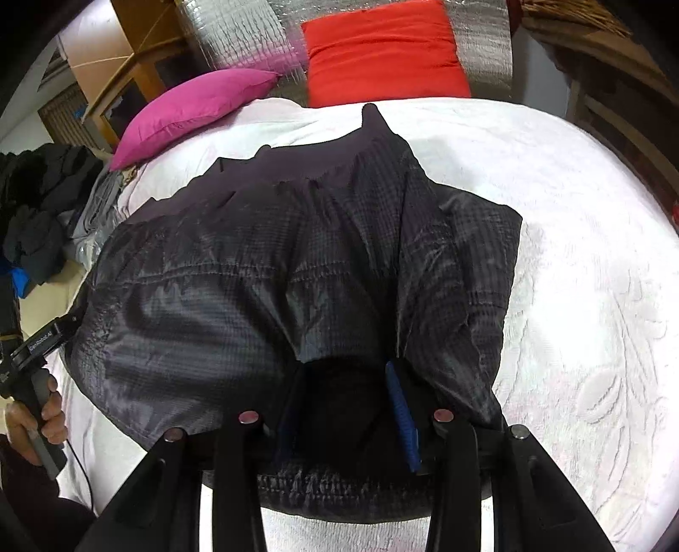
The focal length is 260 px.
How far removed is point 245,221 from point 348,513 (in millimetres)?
159

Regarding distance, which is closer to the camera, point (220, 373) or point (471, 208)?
point (220, 373)

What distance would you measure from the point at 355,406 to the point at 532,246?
6.60 inches

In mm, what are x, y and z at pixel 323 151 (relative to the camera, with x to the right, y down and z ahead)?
(-20, -143, 227)

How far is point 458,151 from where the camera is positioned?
9.42 inches

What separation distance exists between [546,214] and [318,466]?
239 mm

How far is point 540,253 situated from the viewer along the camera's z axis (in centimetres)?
15.0

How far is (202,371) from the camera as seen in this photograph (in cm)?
11.1

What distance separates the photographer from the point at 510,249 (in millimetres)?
119

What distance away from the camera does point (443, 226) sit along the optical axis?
126 millimetres

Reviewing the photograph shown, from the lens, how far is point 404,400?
0.078 m

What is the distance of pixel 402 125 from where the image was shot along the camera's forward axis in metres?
0.305

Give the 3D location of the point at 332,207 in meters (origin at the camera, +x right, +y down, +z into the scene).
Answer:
(-0.007, -0.055, 0.152)

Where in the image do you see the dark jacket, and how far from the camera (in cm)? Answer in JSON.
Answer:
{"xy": [263, 263], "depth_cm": 13.3}

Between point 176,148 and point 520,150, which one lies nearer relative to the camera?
point 520,150

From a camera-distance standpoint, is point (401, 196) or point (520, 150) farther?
point (520, 150)

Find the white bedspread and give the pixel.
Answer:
(573,238)

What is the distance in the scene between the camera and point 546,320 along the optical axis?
0.126 m

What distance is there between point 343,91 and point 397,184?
491mm
